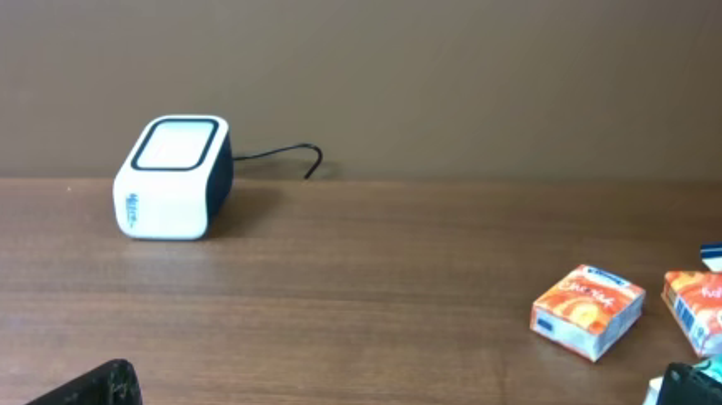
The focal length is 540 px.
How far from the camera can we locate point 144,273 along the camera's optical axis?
0.478m

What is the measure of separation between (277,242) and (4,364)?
22.4cm

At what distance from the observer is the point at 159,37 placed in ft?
1.975

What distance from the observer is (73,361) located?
0.384m

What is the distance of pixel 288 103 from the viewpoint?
61.9cm

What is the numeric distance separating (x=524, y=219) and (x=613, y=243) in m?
0.089

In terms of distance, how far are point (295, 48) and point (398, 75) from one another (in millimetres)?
116

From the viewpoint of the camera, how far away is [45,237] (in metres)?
0.544

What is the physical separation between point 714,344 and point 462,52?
1.207 ft

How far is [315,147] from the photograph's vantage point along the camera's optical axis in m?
0.639

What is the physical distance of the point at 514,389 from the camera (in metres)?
0.339

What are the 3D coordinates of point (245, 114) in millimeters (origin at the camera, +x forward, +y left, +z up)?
(631, 132, 102)

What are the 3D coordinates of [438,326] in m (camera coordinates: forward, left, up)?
(0.398, -0.058, -0.092)

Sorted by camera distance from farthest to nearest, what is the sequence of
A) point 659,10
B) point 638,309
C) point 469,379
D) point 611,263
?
point 659,10 > point 611,263 > point 638,309 > point 469,379

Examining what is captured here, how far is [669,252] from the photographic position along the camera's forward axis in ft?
1.549

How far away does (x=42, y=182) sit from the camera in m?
0.666

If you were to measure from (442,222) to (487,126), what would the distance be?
14.0 cm

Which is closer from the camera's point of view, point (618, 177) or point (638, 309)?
point (638, 309)

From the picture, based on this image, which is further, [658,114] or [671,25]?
[658,114]

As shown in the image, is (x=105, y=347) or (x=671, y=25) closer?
(x=105, y=347)

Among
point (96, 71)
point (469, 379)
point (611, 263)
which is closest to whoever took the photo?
point (469, 379)

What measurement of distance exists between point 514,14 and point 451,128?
0.461 feet

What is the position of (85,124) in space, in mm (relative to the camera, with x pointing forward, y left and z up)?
(658, 326, 93)
